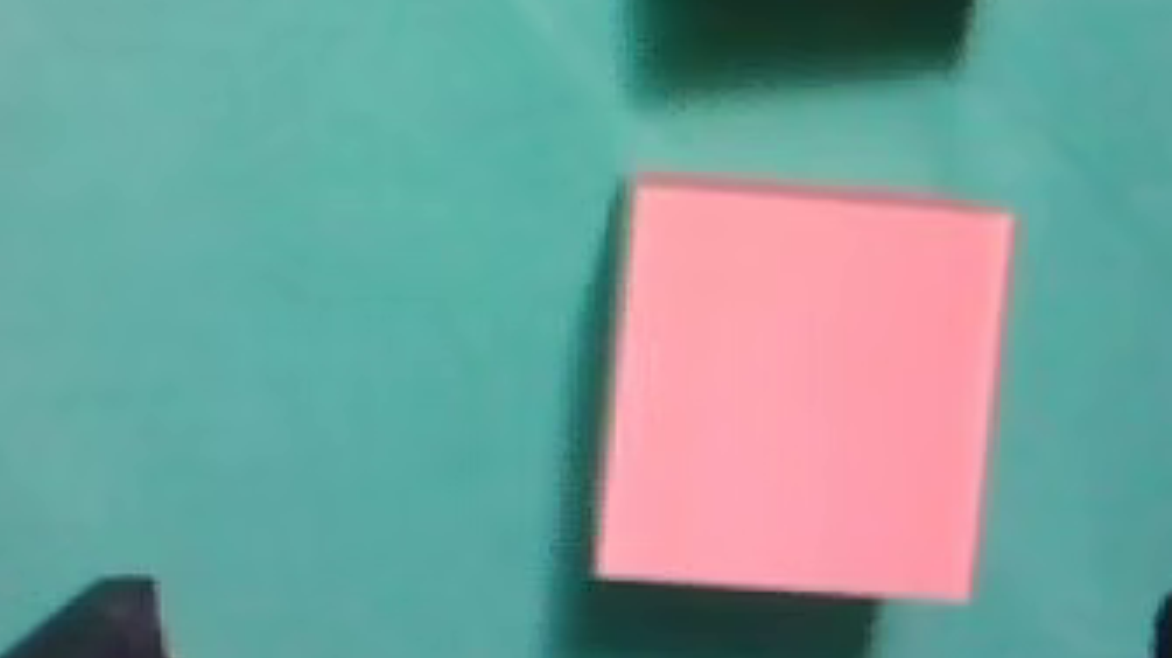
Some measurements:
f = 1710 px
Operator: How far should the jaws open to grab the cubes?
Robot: 1.2 inches
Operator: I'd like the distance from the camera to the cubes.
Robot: 5.4 inches
